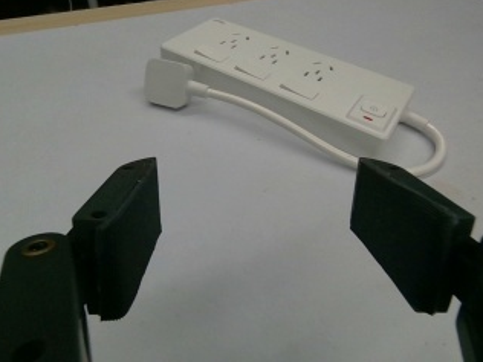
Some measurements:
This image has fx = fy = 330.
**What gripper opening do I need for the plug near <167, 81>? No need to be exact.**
4 cm

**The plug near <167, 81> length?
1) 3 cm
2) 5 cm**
2)

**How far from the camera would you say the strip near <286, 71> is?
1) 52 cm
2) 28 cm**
2)

